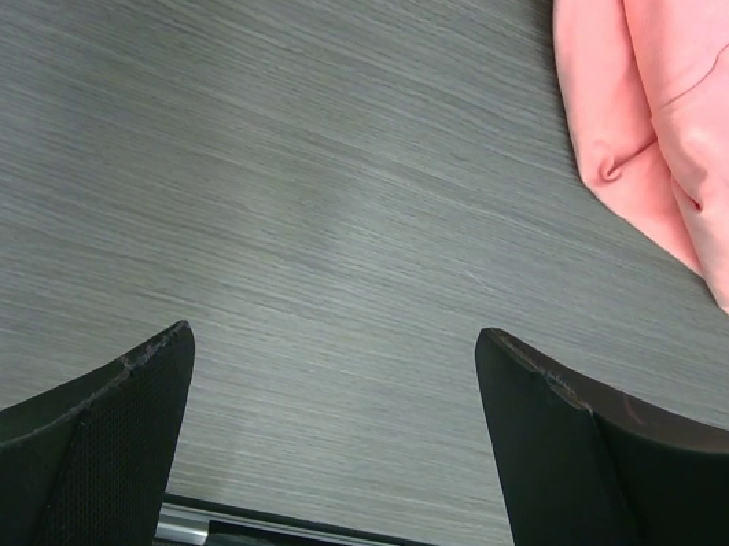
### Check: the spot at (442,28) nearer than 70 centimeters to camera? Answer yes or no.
yes

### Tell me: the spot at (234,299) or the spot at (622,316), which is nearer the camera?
the spot at (234,299)

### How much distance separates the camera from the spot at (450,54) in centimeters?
29.8 centimeters

